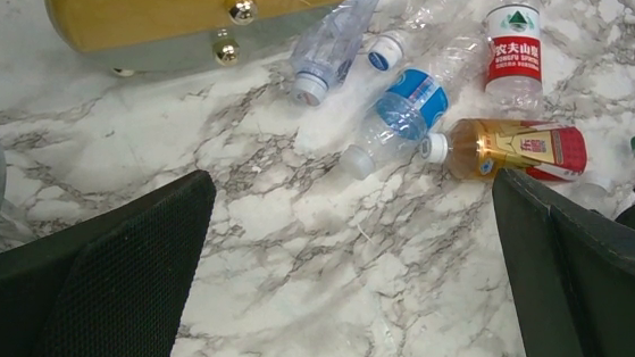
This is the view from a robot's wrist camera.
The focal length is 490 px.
<question>I want a half-size crop that excludes the bottle at <486, 146>. Which half do I discard, left or right?</question>
<answer>right</answer>
<question>If the bottle at <486, 146> and the marble traded places, would the bottle at <486, 146> end up to the right or left of the marble?</question>
<answer>left</answer>
